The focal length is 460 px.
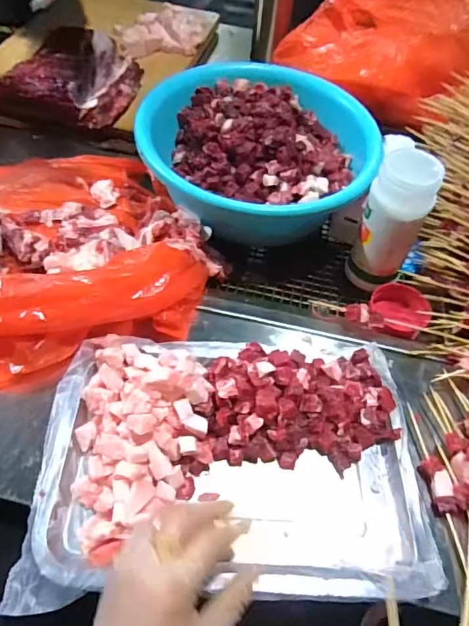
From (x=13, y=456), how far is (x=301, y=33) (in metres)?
0.714

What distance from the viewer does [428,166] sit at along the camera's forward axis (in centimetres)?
44.9

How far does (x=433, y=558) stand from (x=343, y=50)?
24.80 inches

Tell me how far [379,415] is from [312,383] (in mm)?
65

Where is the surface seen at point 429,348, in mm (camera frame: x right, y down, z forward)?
(203, 37, 477)

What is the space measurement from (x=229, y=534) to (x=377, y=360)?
233mm

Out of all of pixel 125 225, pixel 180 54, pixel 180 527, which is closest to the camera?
pixel 180 527

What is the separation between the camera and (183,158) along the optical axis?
0.604m

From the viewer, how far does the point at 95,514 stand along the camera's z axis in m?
0.368

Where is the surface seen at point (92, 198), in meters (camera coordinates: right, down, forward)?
(-0.182, -0.146, 0.591)

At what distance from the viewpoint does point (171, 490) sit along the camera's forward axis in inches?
14.86

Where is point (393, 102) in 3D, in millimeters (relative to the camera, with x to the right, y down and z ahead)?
(220, -292, 639)

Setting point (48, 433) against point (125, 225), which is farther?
point (125, 225)

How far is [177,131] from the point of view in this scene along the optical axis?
0.629m

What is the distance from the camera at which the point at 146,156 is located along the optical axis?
0.520 meters

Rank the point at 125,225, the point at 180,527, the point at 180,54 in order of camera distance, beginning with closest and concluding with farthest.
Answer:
the point at 180,527, the point at 125,225, the point at 180,54

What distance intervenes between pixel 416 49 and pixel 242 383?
52.0 centimetres

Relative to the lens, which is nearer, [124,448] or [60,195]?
[124,448]

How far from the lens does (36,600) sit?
33.7 cm

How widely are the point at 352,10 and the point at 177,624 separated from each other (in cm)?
83.9

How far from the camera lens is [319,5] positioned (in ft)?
2.537

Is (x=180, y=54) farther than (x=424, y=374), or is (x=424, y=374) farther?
(x=180, y=54)

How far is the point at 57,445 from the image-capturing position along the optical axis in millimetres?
392
